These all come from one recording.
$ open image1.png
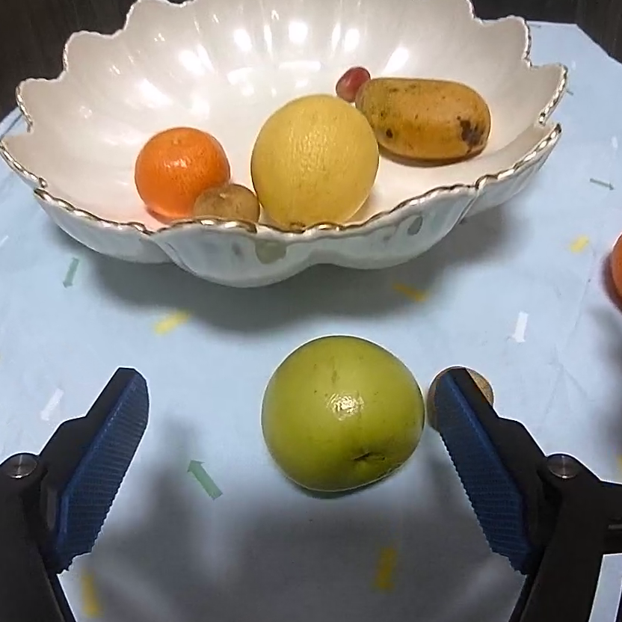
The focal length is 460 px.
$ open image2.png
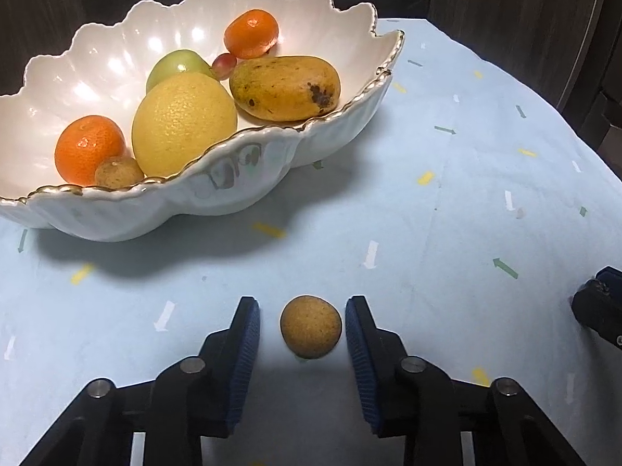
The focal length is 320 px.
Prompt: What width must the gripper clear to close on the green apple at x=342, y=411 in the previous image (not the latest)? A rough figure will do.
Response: 5cm

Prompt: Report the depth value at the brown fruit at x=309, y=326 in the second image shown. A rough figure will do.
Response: 11cm

